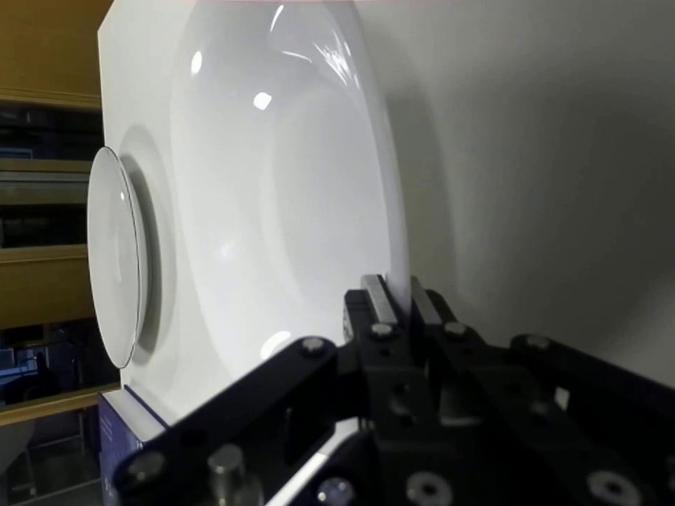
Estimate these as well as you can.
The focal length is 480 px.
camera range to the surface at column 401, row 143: 20.1 centimetres
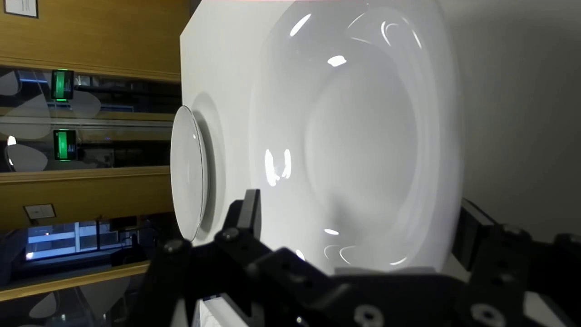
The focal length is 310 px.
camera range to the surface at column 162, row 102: 351.9 centimetres
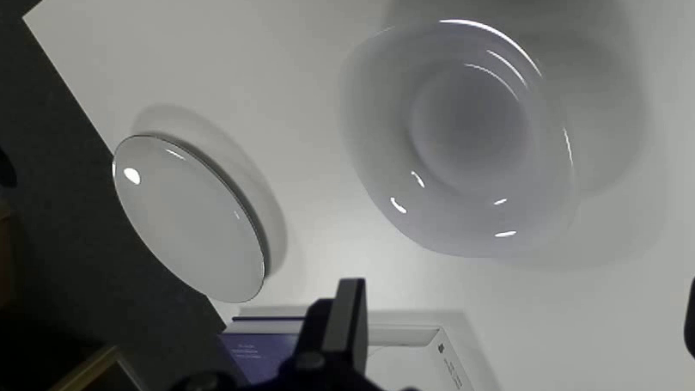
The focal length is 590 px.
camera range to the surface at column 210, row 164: 74.7 centimetres
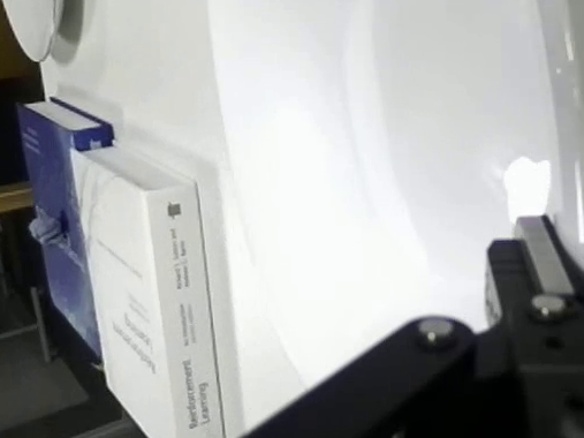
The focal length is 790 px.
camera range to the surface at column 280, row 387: 53.7 centimetres
